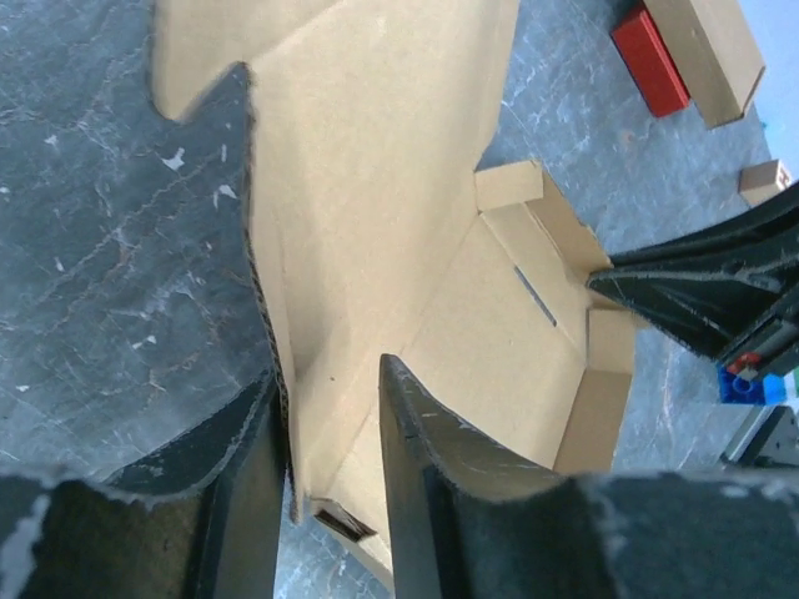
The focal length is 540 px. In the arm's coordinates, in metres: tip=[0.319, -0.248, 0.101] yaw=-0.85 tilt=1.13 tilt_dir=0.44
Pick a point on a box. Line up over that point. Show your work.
Box: at (426, 258)
Where the gripper would land: (225, 378)
Gap right in the image ≈ 0.091 m
Gap up in the image ≈ 0.057 m
Image right, in the arm's axes = (cos(yaw), sin(yaw)) = (cos(-0.85), sin(-0.85)) = (0.660, -0.751)
Image up, in the arm's axes = (-sin(yaw), cos(yaw)) = (0.751, 0.660)
Move = gap right × image right + gap up × image up = 0.091 × (0.660, -0.751) + 0.057 × (0.751, 0.660) = (0.103, -0.031) m
New position = tip + move = (0.319, -0.248) + (0.103, -0.031) = (0.422, -0.279) m
Distance to move = √(0.103² + (-0.031)²) = 0.108 m
Lined up to begin with (within 0.02 m)? 0.108 ≥ 0.02, so no
